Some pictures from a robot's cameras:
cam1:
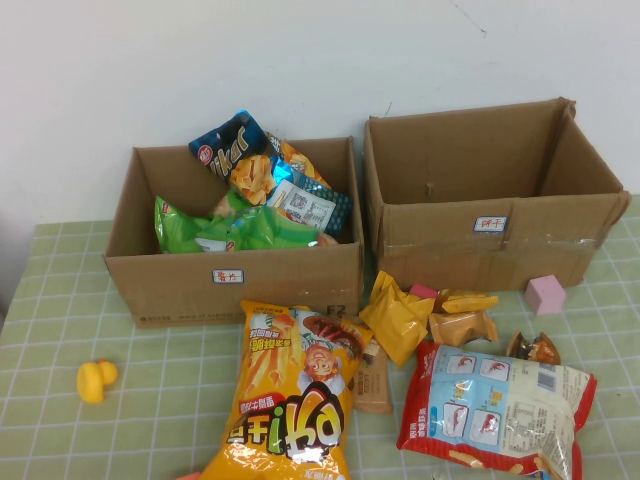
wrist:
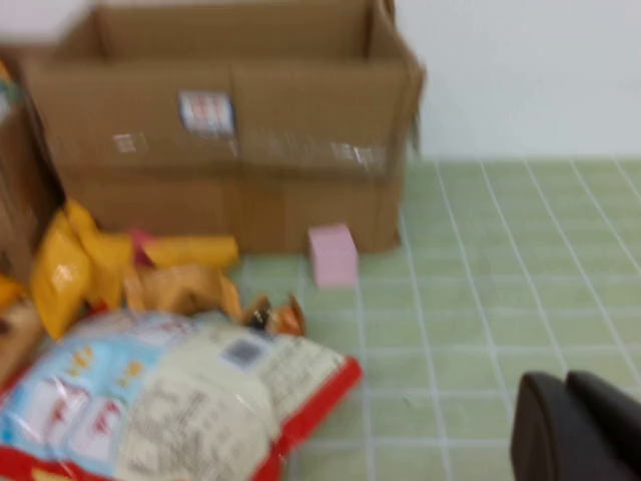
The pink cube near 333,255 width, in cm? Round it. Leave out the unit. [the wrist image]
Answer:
4
